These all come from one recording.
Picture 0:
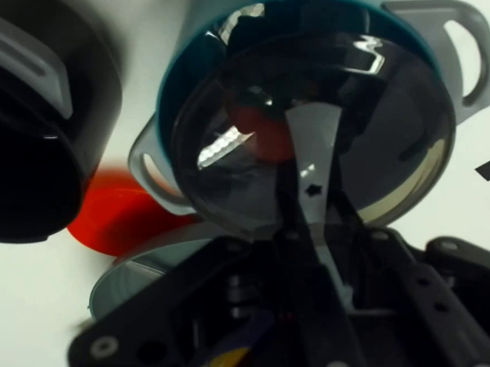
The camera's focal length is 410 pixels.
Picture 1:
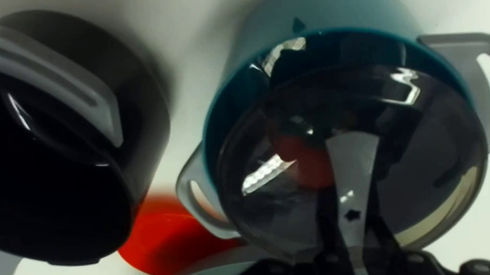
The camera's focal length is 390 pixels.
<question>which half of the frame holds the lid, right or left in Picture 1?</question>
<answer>right</answer>
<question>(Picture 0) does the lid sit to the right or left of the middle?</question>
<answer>right</answer>
